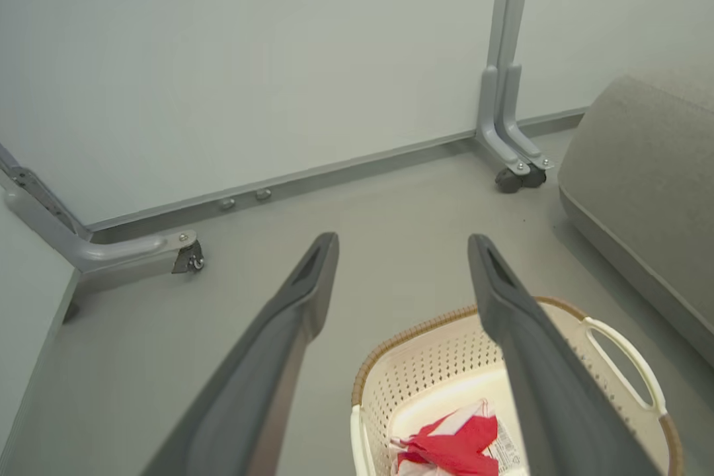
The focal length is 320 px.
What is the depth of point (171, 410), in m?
0.478
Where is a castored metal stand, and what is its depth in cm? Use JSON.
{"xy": [500, 136], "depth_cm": 85.4}
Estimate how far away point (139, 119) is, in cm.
57.5
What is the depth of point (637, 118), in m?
0.445
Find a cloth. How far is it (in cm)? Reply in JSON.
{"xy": [441, 451], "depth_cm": 36.2}
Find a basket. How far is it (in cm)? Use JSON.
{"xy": [435, 369], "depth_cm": 44.0}
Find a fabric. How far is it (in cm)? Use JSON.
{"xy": [687, 176], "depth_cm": 39.0}
